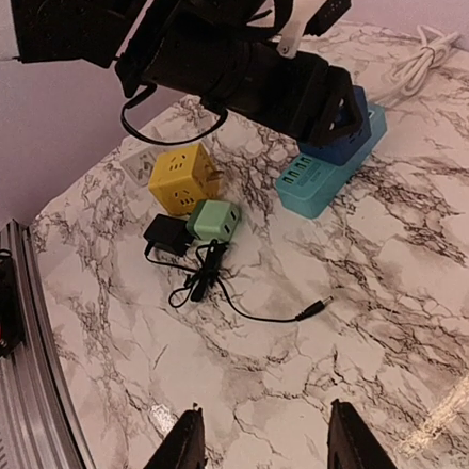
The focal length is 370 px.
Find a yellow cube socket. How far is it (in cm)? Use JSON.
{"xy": [186, 178], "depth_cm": 38.6}
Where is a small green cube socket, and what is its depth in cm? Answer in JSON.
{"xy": [214, 220], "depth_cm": 37.9}
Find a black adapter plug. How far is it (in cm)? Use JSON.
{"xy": [166, 233], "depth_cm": 39.5}
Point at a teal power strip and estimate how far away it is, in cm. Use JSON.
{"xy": [311, 182], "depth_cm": 35.6}
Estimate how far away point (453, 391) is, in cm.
23.1
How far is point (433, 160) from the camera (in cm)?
35.7
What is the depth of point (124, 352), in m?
0.35
